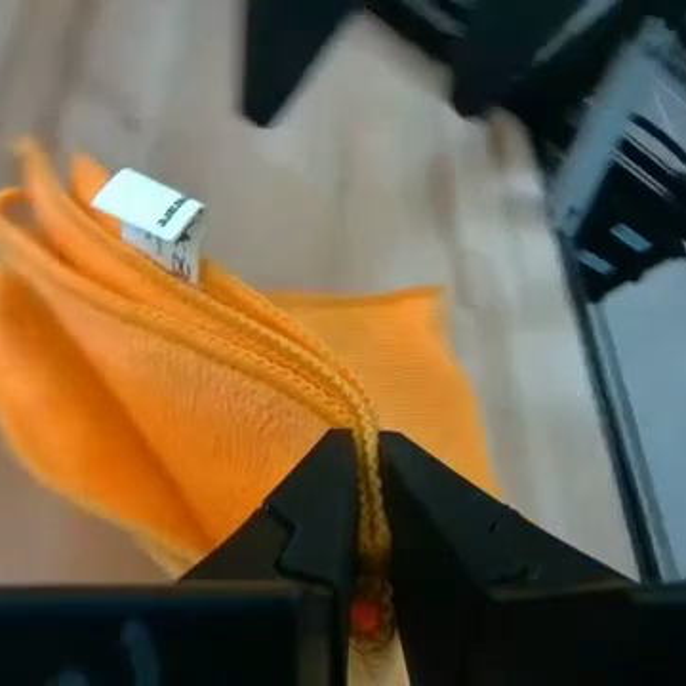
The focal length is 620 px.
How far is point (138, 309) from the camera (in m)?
0.12
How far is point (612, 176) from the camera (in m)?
0.51
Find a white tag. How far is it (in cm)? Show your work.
Location: (157, 212)
Edges: (139, 248), (177, 193)
Apparent size = √((177 − 139)² + (248 − 193)²) = 67 px
Physical size ≈ 1.3 cm
Distance = focal length × physical size ÷ apparent size = 620 × 1.3 ÷ 67 = 12.0 cm
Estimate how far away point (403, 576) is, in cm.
8.3
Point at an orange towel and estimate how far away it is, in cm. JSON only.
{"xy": [170, 383], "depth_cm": 11.9}
